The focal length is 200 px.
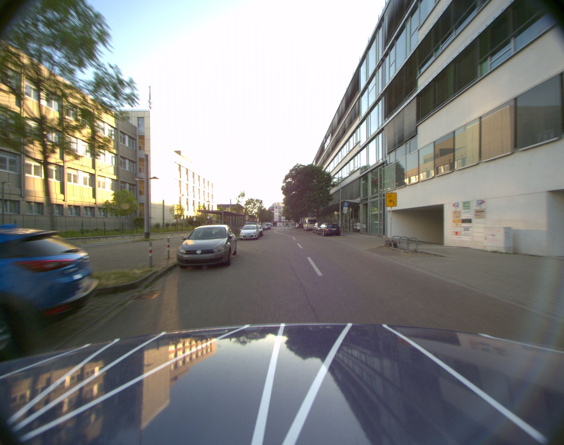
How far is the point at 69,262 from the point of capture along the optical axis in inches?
116

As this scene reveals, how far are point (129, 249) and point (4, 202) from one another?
24919mm

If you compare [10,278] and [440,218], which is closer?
[10,278]

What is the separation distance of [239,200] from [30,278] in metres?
31.0

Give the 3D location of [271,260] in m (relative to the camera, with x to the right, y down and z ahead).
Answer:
(-0.53, 1.56, 8.68)

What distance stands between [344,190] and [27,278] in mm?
30265

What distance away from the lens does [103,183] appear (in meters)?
33.5

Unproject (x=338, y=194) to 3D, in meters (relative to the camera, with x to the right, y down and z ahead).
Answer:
(9.12, -4.97, 32.81)

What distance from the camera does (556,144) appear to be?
670cm

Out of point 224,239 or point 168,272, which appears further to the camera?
point 224,239

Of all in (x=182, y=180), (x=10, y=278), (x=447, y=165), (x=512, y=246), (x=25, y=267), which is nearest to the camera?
(x=10, y=278)

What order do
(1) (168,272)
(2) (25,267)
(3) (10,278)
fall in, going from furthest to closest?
(1) (168,272) > (2) (25,267) > (3) (10,278)

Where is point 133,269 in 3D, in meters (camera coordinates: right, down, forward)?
(-4.99, 1.51, 6.63)

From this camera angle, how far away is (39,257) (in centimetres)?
258

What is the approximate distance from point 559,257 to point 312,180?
913 inches

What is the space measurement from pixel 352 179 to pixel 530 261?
20.8m

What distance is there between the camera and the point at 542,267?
5999 millimetres

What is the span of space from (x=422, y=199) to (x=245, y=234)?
1421 cm

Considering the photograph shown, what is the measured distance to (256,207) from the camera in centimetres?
4306

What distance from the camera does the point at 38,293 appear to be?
2379 millimetres

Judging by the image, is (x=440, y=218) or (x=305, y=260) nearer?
(x=305, y=260)

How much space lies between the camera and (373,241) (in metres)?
15.1

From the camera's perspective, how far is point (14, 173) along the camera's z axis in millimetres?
22107
